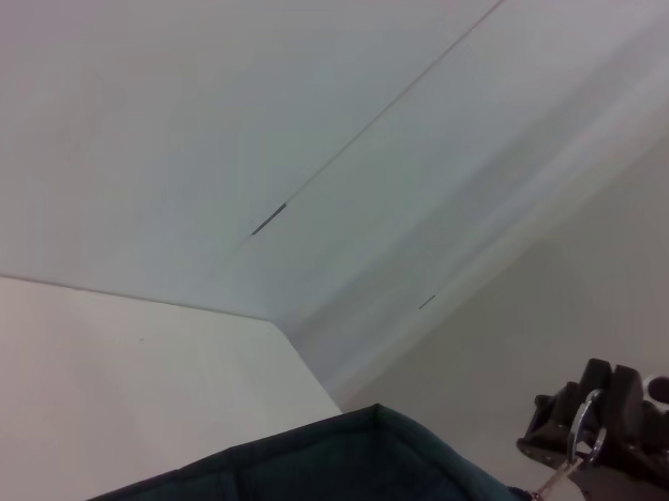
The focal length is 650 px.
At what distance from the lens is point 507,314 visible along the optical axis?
5.375ft

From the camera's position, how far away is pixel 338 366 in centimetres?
129.3

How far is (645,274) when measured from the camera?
1.583 m

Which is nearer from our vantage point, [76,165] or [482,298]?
[76,165]

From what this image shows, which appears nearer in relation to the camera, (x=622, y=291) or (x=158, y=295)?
(x=158, y=295)

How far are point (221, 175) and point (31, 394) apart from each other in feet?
0.675

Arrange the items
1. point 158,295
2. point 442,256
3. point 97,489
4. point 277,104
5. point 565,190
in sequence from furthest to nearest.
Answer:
point 565,190
point 442,256
point 158,295
point 277,104
point 97,489

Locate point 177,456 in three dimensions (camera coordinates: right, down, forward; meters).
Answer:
(-0.111, 0.146, 0.463)

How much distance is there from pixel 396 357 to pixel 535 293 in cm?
37.9

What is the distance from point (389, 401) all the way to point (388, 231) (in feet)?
3.046

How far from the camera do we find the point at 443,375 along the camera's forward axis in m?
1.654

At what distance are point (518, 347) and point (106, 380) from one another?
4.355ft

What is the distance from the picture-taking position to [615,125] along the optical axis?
116.9 cm

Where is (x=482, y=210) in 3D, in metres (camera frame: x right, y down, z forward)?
(0.237, -0.064, 1.047)

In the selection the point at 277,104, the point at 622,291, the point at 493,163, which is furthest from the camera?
the point at 622,291

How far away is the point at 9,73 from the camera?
320mm

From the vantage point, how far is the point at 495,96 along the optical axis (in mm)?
713

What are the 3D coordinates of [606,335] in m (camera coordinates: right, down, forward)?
(0.652, 0.205, 1.587)

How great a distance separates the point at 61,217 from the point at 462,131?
45.1 centimetres

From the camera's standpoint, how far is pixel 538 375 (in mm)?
1609

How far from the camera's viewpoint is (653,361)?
156.0 centimetres

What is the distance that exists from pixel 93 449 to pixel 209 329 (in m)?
0.279

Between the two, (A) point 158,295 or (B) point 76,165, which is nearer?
(B) point 76,165
